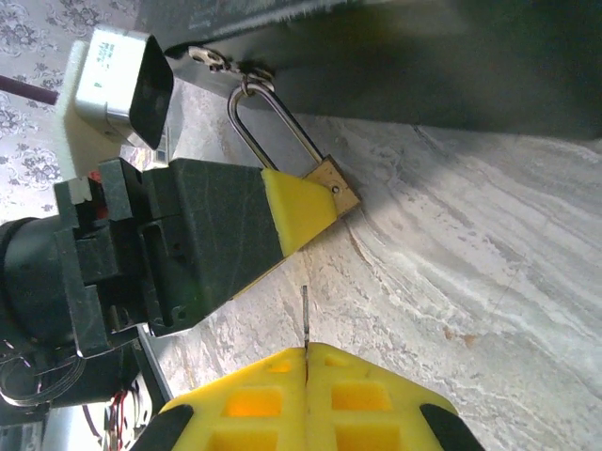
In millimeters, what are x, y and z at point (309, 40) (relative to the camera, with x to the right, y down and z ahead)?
(2, -53, 104)

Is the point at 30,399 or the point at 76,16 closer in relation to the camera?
the point at 30,399

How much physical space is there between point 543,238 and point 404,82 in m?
0.065

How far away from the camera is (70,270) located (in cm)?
11.6

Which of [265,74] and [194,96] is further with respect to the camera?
[194,96]

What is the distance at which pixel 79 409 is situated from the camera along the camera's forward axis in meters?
0.511

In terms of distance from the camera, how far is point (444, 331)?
13.2cm

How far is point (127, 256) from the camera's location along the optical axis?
0.123 metres

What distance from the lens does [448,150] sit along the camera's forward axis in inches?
5.63

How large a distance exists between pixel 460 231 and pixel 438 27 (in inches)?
3.03

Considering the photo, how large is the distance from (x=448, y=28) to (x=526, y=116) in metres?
0.049

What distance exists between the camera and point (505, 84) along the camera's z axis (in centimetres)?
9.3

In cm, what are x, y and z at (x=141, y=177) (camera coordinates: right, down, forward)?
(-6.3, -1.9, 14.2)

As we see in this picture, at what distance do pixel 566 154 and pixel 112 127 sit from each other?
16.6 centimetres

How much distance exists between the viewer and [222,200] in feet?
0.453

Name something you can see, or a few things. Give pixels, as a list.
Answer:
- thin silvery key [306,315]

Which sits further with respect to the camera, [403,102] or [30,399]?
[30,399]

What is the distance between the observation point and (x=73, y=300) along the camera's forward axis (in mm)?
114
